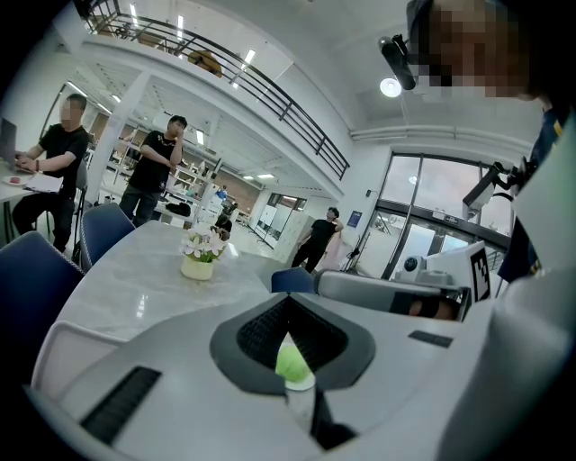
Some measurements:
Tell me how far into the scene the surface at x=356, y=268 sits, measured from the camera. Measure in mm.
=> 3307 mm, roughly.
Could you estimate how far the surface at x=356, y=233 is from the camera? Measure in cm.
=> 334.2 cm, roughly.
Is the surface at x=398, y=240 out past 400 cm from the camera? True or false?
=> False
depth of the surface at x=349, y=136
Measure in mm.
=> 3907 mm or so.
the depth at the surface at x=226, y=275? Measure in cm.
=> Close to 58.8 cm.
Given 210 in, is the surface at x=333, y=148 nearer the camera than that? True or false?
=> True
